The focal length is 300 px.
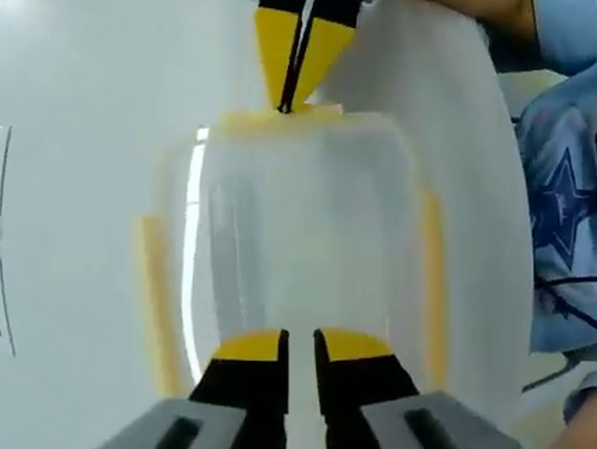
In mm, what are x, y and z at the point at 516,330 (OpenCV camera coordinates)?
(195, 103, 200)

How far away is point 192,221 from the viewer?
213mm

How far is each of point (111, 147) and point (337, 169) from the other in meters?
0.198

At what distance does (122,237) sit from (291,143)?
0.159 metres

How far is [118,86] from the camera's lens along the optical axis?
0.222m

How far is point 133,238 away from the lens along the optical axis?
213 millimetres

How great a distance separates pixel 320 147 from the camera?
8.39 inches

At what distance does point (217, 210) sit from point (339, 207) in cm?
8.9

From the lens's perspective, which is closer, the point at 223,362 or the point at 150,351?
the point at 223,362

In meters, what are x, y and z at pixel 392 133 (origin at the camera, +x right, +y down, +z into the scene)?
(0.073, -0.069, 0.212)

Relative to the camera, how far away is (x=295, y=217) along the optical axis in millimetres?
211

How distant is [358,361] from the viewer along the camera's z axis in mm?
81

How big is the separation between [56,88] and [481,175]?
44.7 cm

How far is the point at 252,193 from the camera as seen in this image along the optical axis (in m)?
0.213

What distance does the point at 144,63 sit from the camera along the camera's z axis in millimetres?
222

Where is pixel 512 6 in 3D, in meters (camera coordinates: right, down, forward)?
(0.227, -0.217, 0.180)

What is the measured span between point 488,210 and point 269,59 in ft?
0.666

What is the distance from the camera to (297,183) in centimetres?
21.2

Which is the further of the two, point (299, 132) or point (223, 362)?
point (299, 132)

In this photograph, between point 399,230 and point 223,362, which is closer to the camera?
point 223,362

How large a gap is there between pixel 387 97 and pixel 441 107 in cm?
4.8
